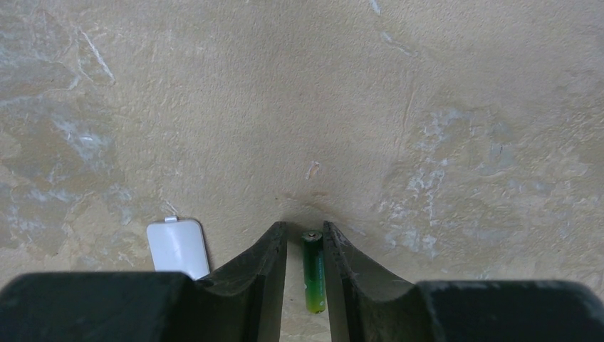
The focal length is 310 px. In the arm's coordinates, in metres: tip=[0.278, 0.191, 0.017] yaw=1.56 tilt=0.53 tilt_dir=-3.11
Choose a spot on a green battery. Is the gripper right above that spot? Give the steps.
Green battery: at (313, 272)
Where the gripper would land: (304, 227)
Error right in the picture ≈ 0.005 m
Error up in the picture ≈ -0.022 m
Picture right, in the arm's axes = (cos(yaw), sin(yaw)) = (cos(1.56), sin(1.56)) = (0.011, 1.000)
Picture up, in the arm's axes = (-sin(yaw), cos(yaw)) = (-1.000, 0.011)
Move = error right × picture right + error up × picture up = 0.005 × (0.011, 1.000) + (-0.022) × (-1.000, 0.011) = (0.022, 0.005) m
Goal = tip + move = (0.278, 0.191) + (0.022, 0.005) = (0.300, 0.196) m
Length of the move = √(0.022² + 0.005²) = 0.023 m
Lined up (within 0.02 m)? 0.023 ≥ 0.02, so no
